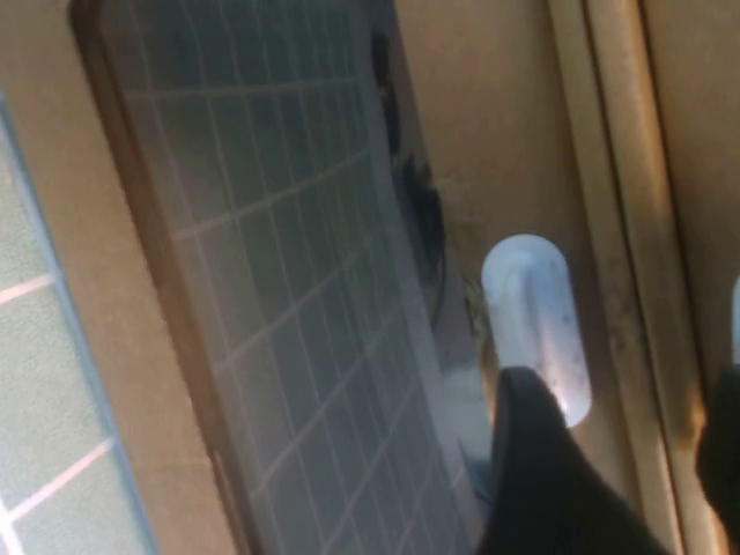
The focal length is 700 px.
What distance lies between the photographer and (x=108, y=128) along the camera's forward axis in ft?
0.49

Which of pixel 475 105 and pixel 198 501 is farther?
pixel 198 501

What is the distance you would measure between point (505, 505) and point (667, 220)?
5.9 cm

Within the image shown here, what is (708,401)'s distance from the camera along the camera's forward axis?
0.12m

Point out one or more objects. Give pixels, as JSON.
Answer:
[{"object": "reflective window", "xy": [267, 290]}]

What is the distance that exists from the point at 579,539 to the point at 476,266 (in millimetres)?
65

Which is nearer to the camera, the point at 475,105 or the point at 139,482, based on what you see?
the point at 475,105

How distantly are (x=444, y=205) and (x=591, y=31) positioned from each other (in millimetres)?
36

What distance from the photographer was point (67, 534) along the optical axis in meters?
0.19

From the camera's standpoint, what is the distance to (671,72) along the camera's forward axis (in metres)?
0.10

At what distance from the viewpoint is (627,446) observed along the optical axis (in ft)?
0.41

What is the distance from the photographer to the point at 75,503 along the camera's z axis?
0.20 meters

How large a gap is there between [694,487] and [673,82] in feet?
0.22

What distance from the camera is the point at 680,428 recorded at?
0.12 metres

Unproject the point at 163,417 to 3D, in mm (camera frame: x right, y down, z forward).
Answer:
(-46, 31, 165)

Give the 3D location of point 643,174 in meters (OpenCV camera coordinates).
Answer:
(0.043, -0.017, 0.107)

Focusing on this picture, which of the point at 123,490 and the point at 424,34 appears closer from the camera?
the point at 424,34

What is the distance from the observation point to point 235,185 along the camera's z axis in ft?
0.94
